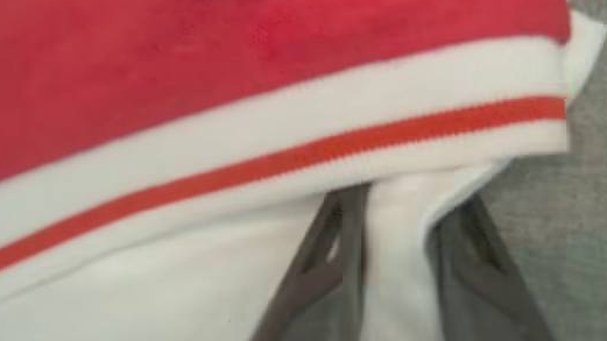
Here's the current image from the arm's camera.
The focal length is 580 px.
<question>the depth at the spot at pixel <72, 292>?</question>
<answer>Estimated at 10.0 centimetres.</answer>
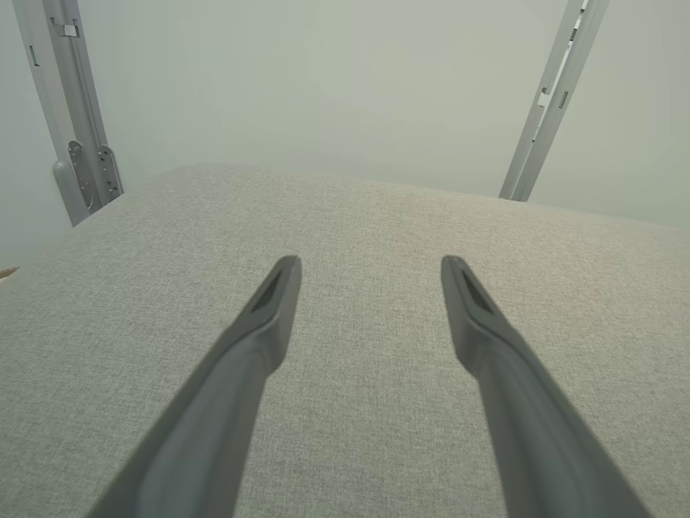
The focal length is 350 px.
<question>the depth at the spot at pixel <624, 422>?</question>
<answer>Estimated at 22.7 centimetres.</answer>
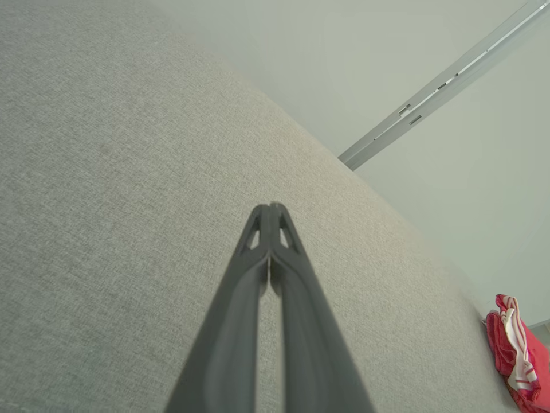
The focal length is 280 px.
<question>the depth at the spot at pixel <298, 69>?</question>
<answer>Estimated at 73.0 centimetres.</answer>
